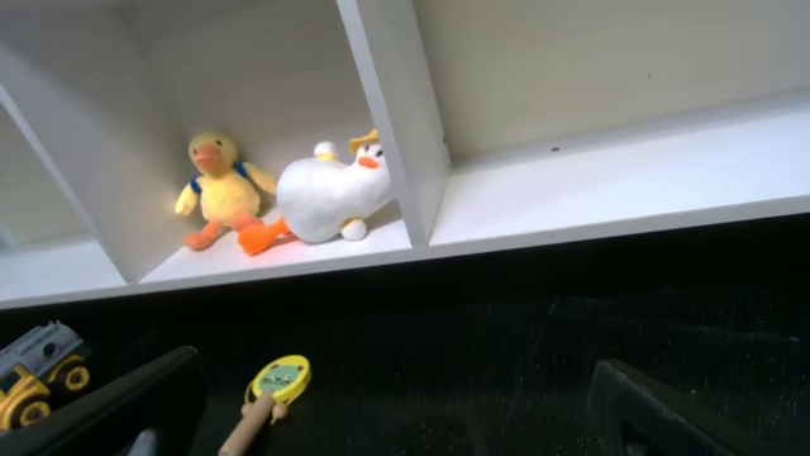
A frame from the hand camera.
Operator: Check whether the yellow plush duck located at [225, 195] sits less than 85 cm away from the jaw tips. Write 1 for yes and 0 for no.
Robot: 1
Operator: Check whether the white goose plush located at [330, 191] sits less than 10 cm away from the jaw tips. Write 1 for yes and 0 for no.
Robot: 0
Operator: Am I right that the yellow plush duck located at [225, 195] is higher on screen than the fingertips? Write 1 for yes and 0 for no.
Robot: 1
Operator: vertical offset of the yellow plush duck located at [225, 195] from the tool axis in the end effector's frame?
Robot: down: 10.9 cm
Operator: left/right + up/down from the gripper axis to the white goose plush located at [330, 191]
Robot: left: 6.6 cm, then down: 6.3 cm
